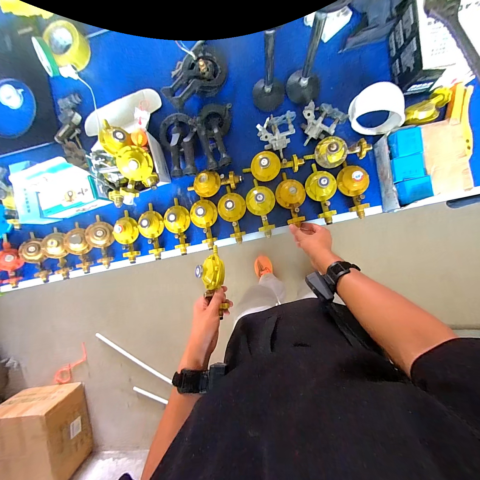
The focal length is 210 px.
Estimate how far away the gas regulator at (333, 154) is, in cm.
58.2
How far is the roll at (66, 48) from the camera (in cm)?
69.9
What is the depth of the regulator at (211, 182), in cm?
63.6
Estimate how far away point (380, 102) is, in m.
0.534
